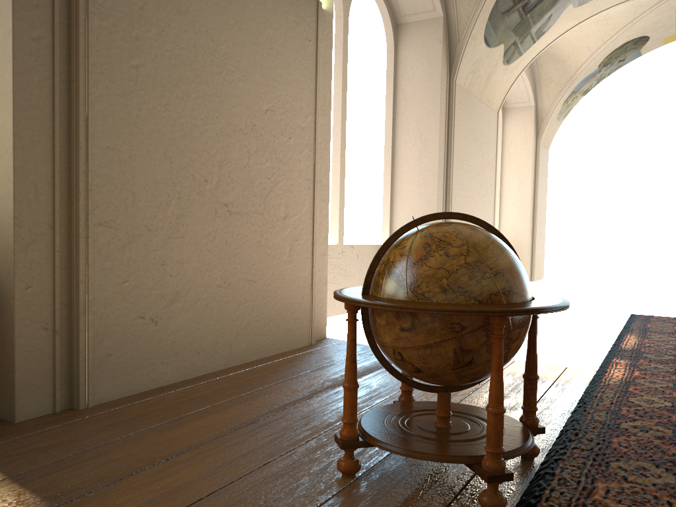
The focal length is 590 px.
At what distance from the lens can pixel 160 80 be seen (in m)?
4.74

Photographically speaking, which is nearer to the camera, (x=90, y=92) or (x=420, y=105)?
(x=90, y=92)

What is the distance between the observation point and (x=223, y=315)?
5.54 metres

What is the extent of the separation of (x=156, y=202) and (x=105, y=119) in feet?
2.49

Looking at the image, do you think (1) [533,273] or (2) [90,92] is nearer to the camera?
(2) [90,92]

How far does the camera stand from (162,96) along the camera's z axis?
476 centimetres

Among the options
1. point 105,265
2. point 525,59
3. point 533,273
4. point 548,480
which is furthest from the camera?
point 533,273

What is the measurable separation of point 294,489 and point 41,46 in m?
3.30

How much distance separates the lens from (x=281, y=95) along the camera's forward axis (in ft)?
20.3

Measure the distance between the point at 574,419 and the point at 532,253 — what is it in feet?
47.3

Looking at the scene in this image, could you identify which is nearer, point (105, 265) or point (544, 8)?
point (105, 265)

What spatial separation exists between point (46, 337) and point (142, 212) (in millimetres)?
1180

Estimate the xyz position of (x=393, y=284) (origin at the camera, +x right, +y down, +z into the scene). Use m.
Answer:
(0.29, 0.10, 2.99)

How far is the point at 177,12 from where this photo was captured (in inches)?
192

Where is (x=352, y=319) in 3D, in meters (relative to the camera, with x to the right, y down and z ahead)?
(0.08, 0.29, 3.11)

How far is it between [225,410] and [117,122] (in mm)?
2293

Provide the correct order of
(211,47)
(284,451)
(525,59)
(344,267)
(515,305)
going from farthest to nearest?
(525,59) > (344,267) > (211,47) > (284,451) > (515,305)

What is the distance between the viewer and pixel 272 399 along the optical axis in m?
4.60

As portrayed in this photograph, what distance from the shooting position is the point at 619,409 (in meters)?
4.43

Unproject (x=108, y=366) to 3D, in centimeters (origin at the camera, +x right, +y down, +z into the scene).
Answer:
(-174, 76, 443)

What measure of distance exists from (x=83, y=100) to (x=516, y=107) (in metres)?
15.6

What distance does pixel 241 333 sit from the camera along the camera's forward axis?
5.79 m

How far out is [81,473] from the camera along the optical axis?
312 cm
